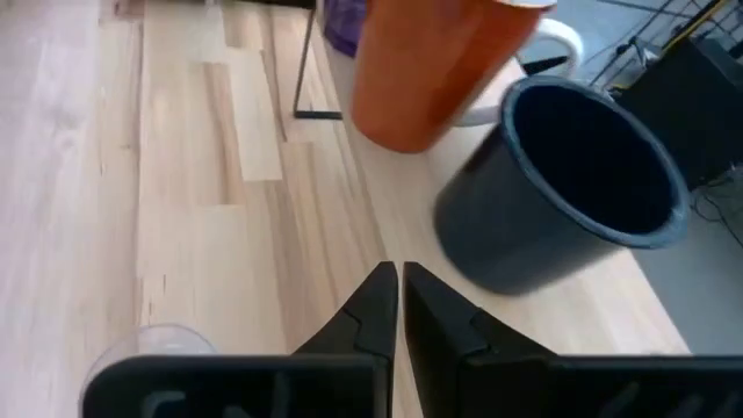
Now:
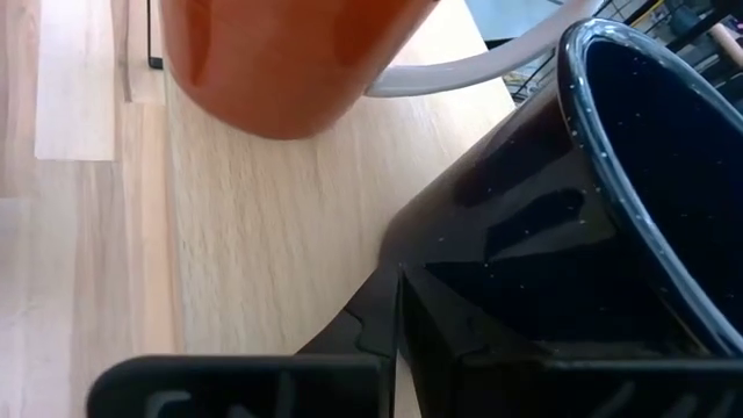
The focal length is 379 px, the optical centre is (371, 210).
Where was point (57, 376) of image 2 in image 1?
[272, 308]
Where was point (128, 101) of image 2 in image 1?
[285, 141]
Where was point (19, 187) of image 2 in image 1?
[237, 199]
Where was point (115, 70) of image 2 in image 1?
[275, 122]
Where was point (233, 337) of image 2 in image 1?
[404, 249]
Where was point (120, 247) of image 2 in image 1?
[294, 234]
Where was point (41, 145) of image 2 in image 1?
[244, 172]
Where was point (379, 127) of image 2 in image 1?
[463, 144]
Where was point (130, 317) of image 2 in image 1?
[305, 276]
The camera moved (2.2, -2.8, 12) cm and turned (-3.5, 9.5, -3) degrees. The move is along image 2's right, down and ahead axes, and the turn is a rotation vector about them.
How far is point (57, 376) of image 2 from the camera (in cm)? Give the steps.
Match in image 1: (272, 308)
Lens distortion: small
Without the rotation = (272, 308) rotated by (3.5, -9.5, 3) degrees = (198, 282)
Parallax in x = 198 - 57 = 141 px
Pixels from centre = 198 - 371 = -173 px
Depth = (focal length * move right - pixels from centre * move ahead) / parallax = (379 * 2.2 - (-173) * 12) / 141 = (833.8 - (-2076)) / 141 = 2909.8 / 141 = 20.6 cm
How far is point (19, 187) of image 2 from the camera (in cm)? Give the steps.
Match in image 1: (237, 199)
Lens distortion: small
Without the rotation = (237, 199) rotated by (3.5, -9.5, 3) degrees = (162, 165)
Parallax in x = 162 - 19 = 143 px
Pixels from centre = 162 - 371 = -209 px
Depth = (focal length * move right - pixels from centre * move ahead) / parallax = (379 * 2.2 - (-209) * 12) / 143 = (833.8 - (-2508)) / 143 = 3341.8 / 143 = 23.4 cm
